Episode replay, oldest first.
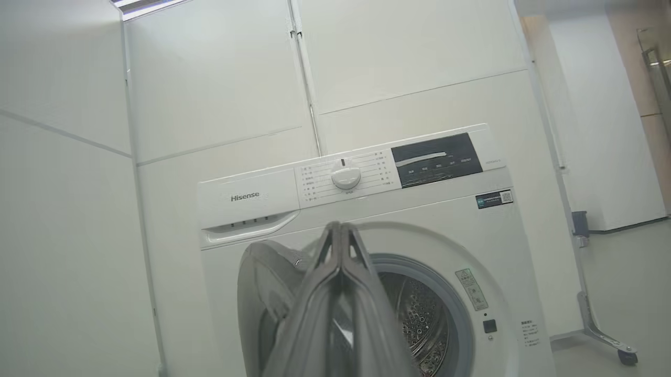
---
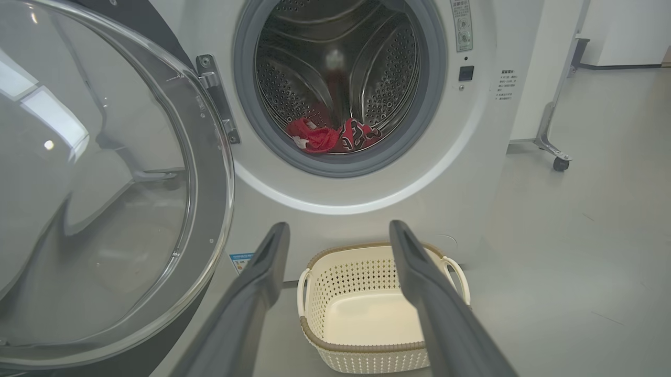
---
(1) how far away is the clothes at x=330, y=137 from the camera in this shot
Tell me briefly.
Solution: Maybe 0.504 m.
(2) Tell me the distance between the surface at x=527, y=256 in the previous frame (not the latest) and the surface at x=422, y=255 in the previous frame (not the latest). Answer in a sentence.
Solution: I get 0.173 m.
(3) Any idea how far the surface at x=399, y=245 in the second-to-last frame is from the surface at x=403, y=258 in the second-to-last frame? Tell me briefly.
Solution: Around 0.024 m.
